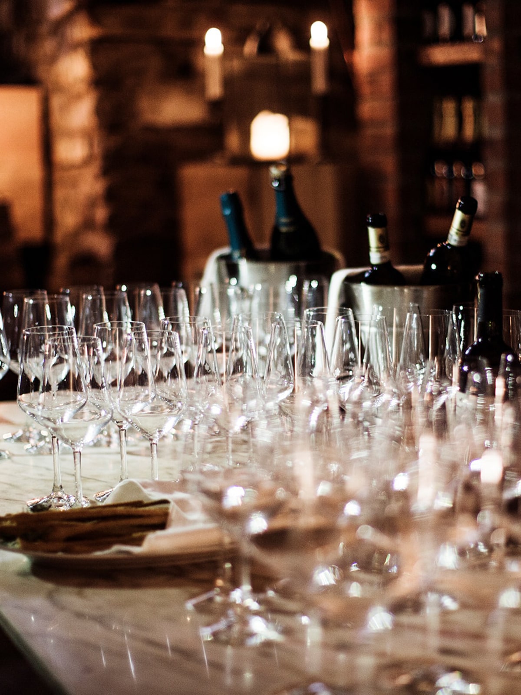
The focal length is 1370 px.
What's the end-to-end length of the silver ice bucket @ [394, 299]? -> 0.21 m
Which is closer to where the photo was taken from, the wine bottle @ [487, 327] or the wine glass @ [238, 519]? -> the wine glass
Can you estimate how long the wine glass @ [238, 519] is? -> 0.24 m
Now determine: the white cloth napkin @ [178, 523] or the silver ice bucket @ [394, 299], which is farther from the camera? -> the silver ice bucket
